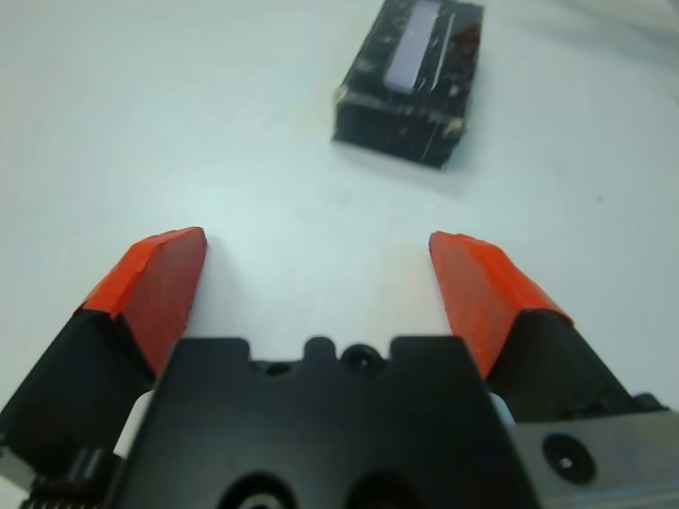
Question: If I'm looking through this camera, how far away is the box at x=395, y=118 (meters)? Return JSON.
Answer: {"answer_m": 0.131}

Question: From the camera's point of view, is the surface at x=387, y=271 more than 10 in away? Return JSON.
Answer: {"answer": false}

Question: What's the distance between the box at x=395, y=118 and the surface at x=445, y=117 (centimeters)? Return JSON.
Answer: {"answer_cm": 1.9}

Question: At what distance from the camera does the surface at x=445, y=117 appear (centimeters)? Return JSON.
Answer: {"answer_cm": 12.7}

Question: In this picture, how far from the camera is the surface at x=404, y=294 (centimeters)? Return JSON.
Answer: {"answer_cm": 11.7}

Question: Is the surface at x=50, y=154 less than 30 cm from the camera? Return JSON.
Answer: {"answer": true}

